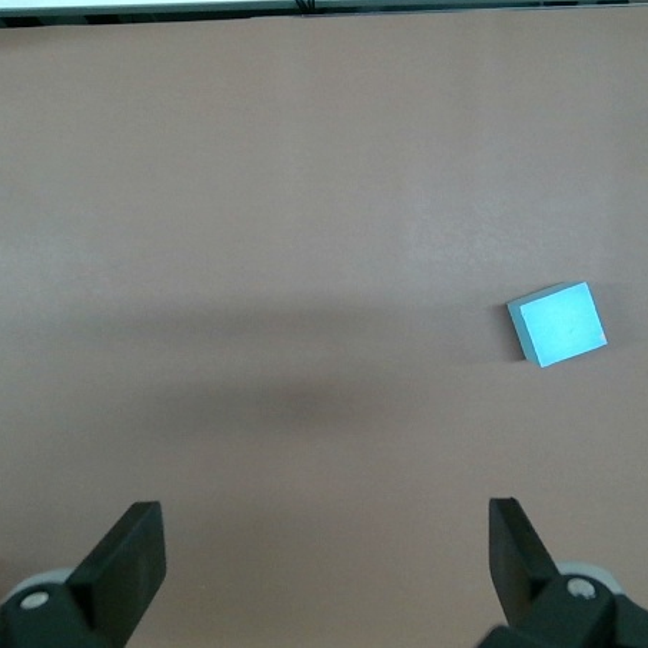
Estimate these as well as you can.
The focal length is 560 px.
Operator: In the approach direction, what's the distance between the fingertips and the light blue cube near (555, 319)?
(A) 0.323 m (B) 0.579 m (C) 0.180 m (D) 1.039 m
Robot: A
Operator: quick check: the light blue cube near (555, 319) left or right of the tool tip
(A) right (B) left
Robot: A
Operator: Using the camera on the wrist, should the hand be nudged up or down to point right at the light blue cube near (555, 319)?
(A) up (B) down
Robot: A
